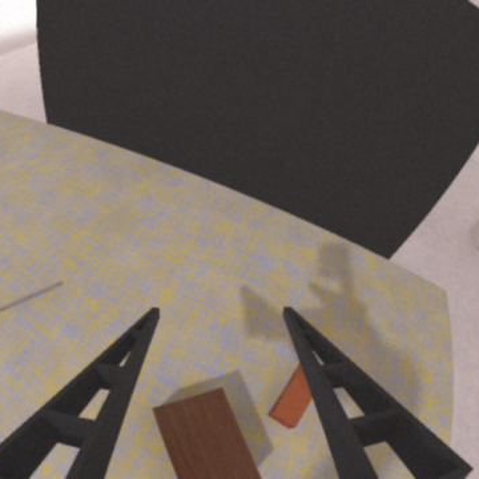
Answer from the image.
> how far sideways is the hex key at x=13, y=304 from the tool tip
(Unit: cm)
Roughly 19.5 cm to the left for the hex key at x=13, y=304.
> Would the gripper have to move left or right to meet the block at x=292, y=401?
From what I can see, right.
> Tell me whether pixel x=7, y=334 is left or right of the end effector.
Left, no doubt.
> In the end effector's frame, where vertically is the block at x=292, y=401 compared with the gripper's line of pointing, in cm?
10.9 cm down.
